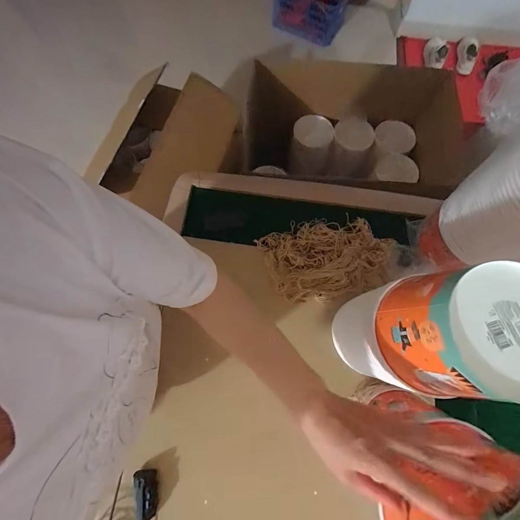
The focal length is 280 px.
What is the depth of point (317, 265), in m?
0.602
